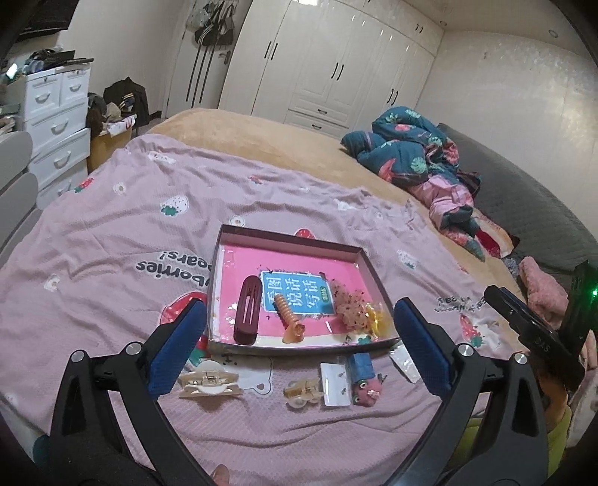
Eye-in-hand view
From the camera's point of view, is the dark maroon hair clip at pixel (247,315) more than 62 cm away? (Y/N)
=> N
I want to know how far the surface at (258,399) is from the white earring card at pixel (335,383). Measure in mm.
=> My estimate is 102 mm.
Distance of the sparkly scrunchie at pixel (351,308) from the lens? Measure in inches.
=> 13.5 in, roughly.
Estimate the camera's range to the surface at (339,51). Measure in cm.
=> Approximately 196.5 cm.
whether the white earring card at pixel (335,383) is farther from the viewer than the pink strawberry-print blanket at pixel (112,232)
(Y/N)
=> N
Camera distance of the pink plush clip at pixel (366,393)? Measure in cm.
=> That's 24.5 cm.
